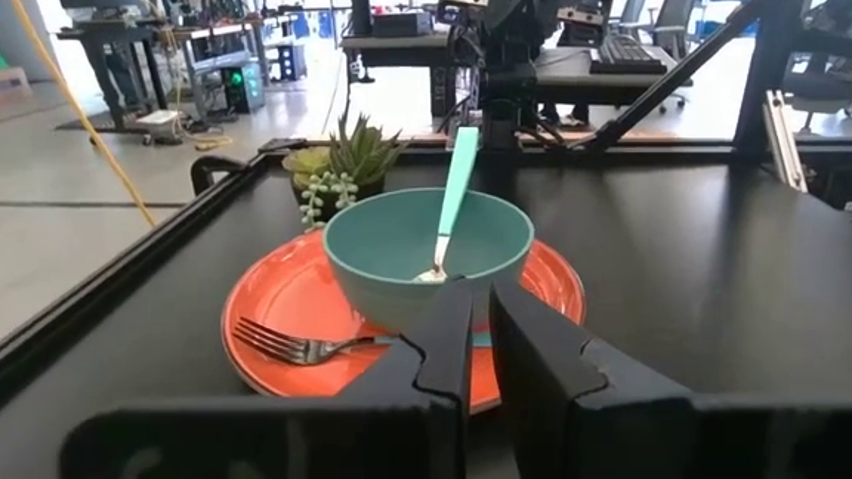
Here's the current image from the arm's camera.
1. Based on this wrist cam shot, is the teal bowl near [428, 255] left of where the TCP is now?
Yes.
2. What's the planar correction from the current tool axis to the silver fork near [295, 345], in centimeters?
It's 10.9 centimeters left and 13.8 centimeters down.
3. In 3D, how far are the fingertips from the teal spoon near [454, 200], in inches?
Something like 11.3 inches.
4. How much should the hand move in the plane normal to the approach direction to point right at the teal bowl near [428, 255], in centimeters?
The gripper should go 2.0 centimeters left and 11.7 centimeters down.
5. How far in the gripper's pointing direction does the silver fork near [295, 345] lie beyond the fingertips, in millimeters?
Roughly 180 millimeters ahead of the tips.
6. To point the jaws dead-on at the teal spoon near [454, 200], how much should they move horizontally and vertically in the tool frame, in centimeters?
Go 0.2 centimeters right and 6.7 centimeters down.
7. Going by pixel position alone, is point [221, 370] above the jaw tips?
No.
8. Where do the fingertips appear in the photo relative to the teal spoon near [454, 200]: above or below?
The fingertips appear below the teal spoon near [454, 200] in the photo.
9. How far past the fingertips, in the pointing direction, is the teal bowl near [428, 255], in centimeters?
28.2 centimeters from the fingertips.
